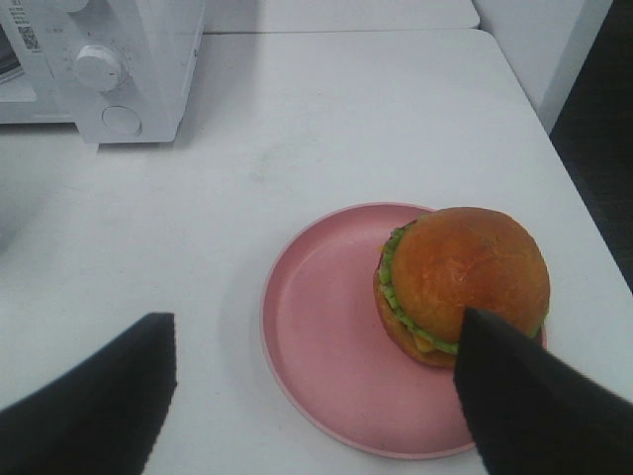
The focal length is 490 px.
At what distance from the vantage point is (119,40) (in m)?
0.422

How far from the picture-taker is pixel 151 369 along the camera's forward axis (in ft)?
0.336

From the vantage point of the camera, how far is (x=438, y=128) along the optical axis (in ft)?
1.809

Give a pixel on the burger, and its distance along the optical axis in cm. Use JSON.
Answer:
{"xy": [463, 279], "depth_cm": 30.8}

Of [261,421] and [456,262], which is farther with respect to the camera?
[261,421]

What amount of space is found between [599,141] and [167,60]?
5.161ft

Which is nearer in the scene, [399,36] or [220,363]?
[220,363]

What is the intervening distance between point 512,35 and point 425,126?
0.194m

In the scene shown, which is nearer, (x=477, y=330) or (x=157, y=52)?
(x=477, y=330)

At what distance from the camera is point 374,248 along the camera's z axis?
1.417 feet

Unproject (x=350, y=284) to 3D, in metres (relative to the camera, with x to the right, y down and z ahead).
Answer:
(0.028, 0.055, 0.411)

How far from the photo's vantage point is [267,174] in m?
0.503

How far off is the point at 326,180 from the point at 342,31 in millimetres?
289

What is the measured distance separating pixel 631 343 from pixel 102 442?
1.362 ft

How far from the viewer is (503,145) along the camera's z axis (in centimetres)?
53.3

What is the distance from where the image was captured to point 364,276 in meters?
0.416

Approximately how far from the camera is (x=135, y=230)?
456mm

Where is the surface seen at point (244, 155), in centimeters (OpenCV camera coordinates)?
(-7.6, -6.6, 52.1)
